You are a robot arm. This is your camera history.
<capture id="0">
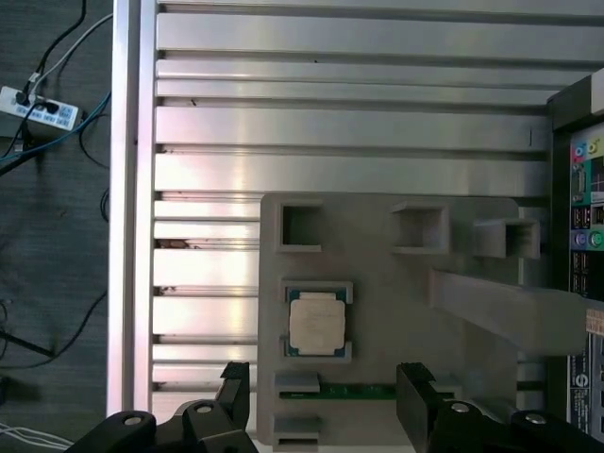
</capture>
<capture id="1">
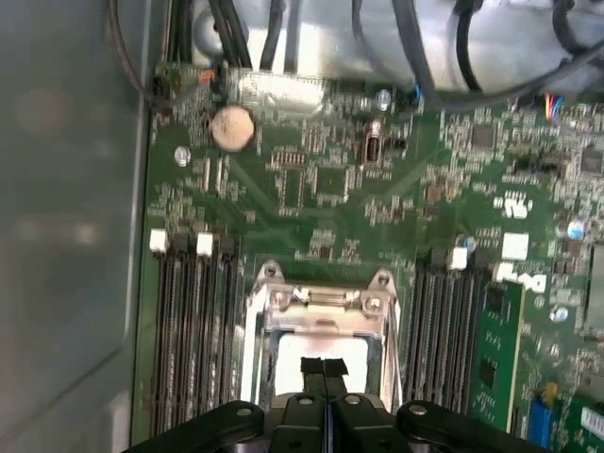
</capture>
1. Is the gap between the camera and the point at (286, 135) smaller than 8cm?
no
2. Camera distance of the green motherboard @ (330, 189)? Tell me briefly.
It's about 18cm away.
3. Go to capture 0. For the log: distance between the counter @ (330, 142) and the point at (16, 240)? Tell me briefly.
Just about 120cm.
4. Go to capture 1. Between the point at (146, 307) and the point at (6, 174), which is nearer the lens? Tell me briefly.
Pretty sure it's the point at (6, 174).
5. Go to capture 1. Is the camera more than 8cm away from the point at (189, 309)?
yes
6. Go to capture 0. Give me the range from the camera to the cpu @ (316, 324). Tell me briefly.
Looks like 29cm.
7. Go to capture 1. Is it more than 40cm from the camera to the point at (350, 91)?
no
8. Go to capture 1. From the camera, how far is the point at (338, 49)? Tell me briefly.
Roughly 20cm.
